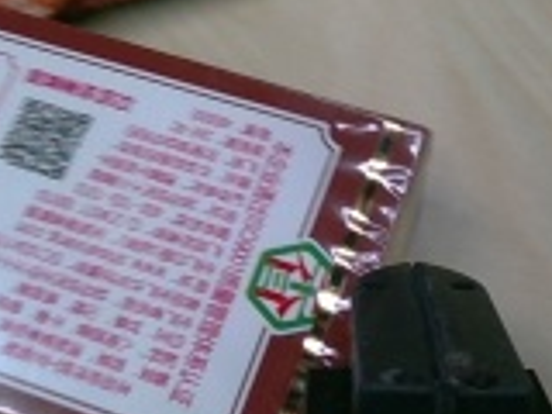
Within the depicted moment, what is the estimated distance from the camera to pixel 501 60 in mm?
140

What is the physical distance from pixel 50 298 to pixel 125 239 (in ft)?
0.051

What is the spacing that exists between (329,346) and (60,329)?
46mm

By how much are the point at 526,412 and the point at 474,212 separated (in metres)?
0.062

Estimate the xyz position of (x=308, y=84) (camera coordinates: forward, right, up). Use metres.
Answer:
(0.142, 0.006, 0.023)

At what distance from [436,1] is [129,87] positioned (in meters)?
0.061

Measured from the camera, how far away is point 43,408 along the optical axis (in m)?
0.120

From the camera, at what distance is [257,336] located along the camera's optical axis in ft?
0.393

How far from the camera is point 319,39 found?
5.74 inches

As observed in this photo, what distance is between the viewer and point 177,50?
0.148 meters

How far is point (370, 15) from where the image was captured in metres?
0.147

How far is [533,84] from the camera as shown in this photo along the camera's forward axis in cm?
13.7

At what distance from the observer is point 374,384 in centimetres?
7.3

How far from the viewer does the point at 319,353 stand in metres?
0.113

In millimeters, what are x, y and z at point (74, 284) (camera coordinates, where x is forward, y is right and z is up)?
(127, -33, -13)

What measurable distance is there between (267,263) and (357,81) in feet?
0.134

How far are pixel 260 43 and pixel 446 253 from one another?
0.054 metres

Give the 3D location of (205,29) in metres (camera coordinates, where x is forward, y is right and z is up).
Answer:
(0.149, -0.013, 0.034)
